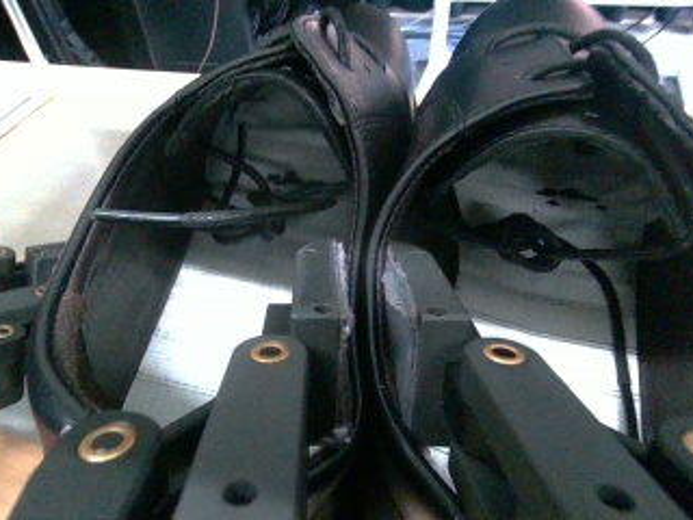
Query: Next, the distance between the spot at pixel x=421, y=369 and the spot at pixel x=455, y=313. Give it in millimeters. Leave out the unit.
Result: 11
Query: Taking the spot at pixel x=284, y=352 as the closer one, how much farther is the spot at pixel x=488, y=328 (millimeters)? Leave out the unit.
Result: 140
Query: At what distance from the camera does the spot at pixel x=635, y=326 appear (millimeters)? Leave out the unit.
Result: 203
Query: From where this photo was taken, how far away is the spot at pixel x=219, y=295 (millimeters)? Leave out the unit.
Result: 221
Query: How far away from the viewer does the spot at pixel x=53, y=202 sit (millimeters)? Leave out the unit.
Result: 284
